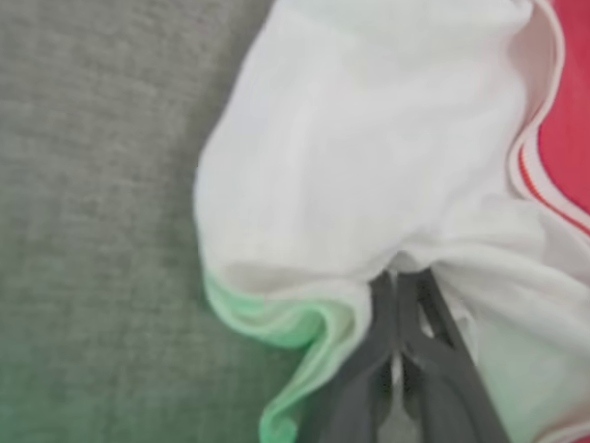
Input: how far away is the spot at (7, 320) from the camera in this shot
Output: 72 mm
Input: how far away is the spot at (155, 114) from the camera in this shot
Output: 84 mm
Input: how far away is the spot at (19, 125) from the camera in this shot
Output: 73 mm
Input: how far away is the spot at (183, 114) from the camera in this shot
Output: 87 mm
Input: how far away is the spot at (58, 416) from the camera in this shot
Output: 74 mm
